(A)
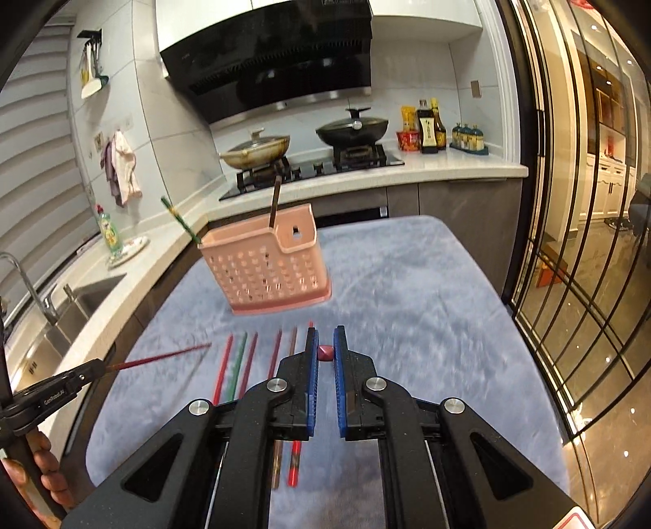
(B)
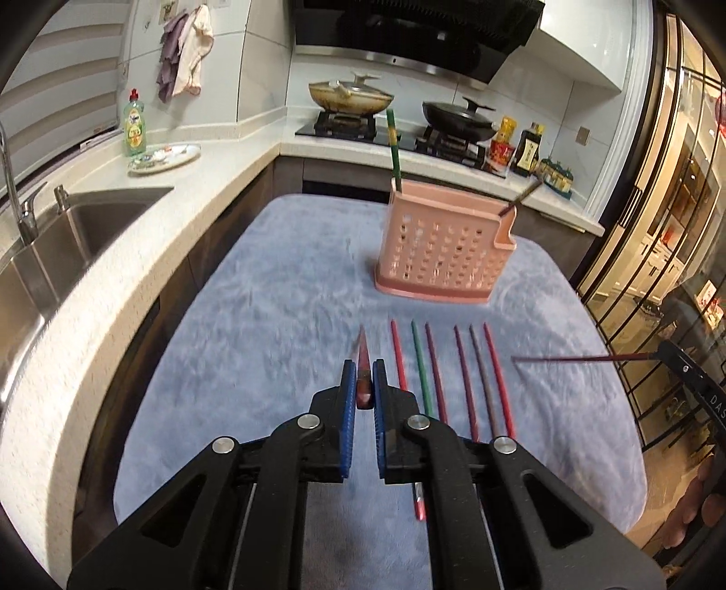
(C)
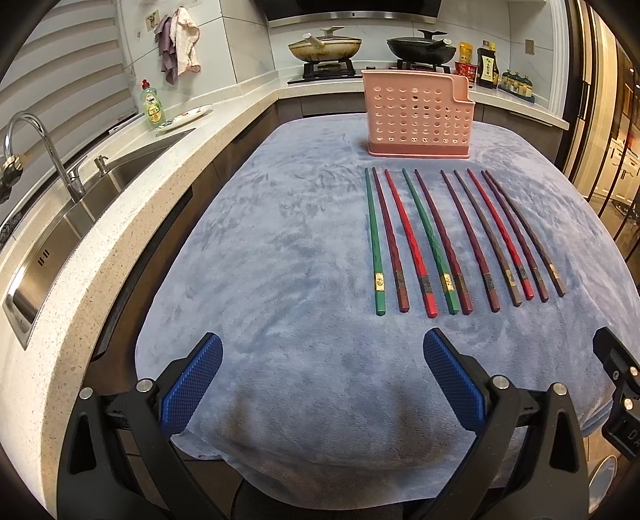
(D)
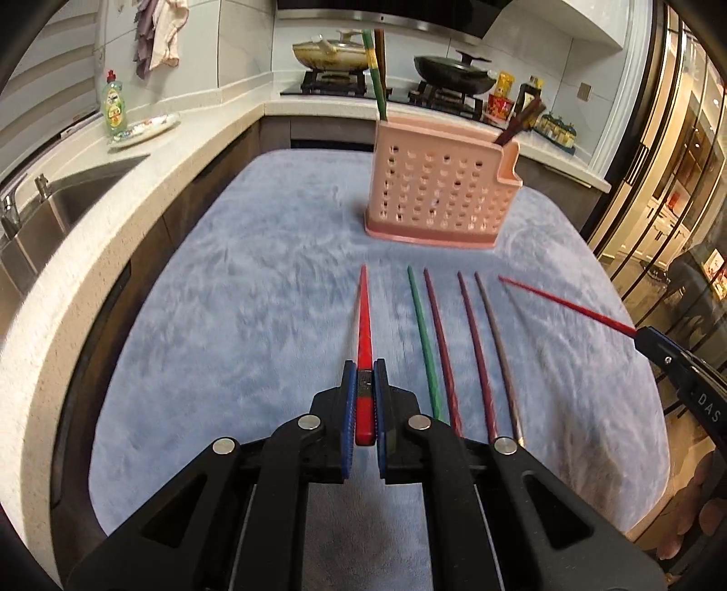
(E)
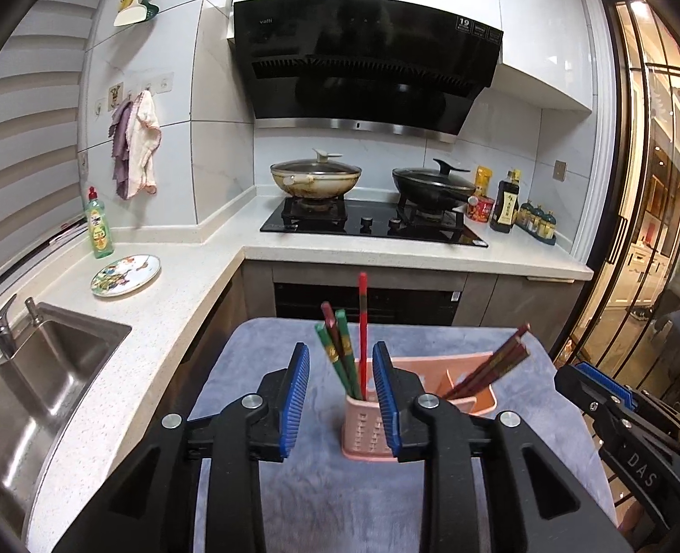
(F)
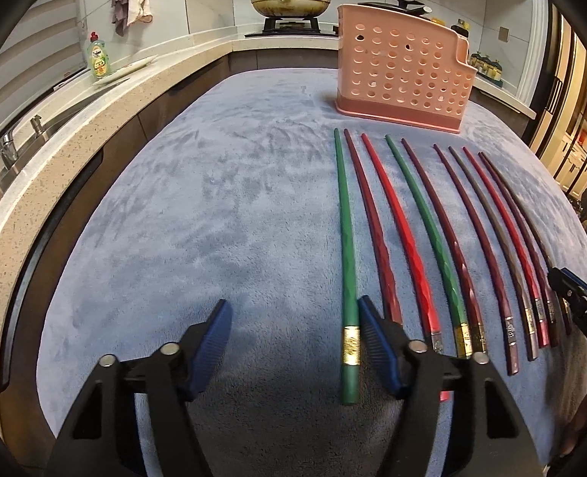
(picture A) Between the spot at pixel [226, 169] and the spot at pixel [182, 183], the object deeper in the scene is the spot at pixel [226, 169].
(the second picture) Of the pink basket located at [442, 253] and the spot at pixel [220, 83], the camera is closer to the pink basket located at [442, 253].
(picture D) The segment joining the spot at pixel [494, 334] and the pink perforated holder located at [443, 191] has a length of 166 mm.
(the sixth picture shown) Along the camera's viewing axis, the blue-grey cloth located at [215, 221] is 156 mm out.
